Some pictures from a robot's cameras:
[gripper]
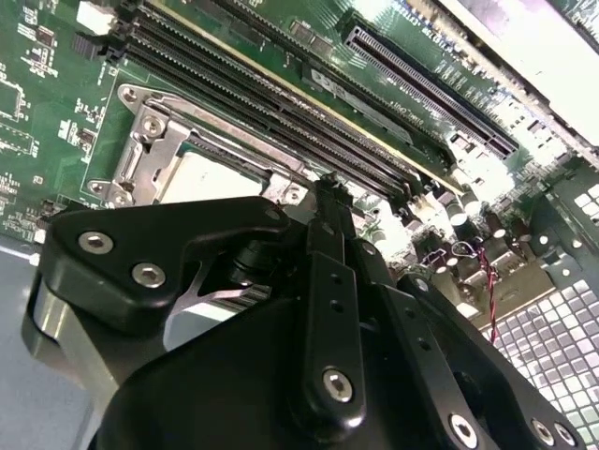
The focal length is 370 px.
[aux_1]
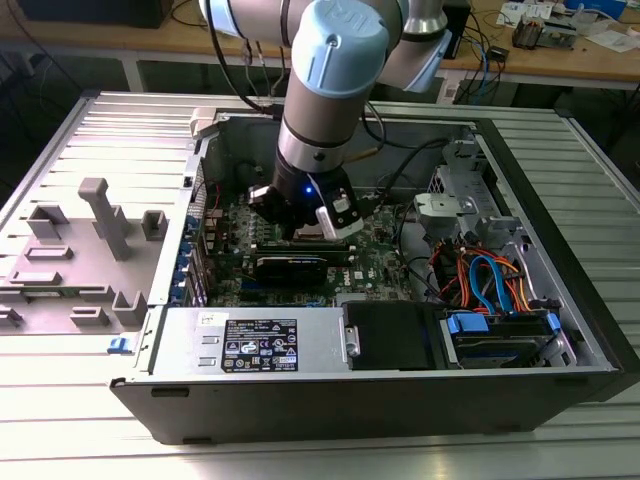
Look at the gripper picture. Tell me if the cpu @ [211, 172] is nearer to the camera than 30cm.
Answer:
Yes.
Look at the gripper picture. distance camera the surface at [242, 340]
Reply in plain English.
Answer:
It's roughly 7.3cm from the lens.
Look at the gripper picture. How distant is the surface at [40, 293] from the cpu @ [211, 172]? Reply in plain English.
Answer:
10.1cm or so.
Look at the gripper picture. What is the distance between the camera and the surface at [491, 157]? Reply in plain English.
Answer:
Around 17.1cm.
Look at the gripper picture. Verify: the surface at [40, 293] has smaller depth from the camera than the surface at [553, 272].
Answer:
Yes.
